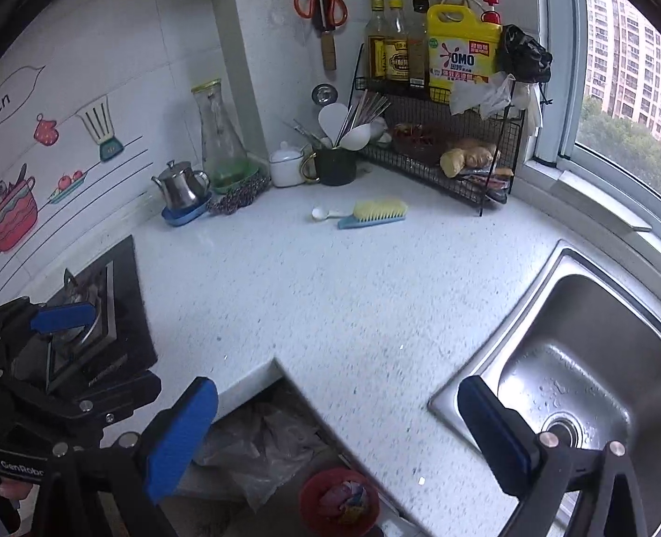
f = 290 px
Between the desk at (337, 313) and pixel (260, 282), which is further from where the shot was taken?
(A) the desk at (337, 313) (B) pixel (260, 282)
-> (B)
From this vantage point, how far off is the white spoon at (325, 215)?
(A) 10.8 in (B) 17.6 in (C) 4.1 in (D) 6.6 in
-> (B)
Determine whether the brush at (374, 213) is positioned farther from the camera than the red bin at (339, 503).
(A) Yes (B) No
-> (B)
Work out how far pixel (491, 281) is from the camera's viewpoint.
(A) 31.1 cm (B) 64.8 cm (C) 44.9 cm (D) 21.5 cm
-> (A)
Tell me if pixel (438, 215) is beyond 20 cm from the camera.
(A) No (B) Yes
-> (B)
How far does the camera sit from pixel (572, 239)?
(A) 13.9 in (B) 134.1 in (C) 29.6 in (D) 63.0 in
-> (A)
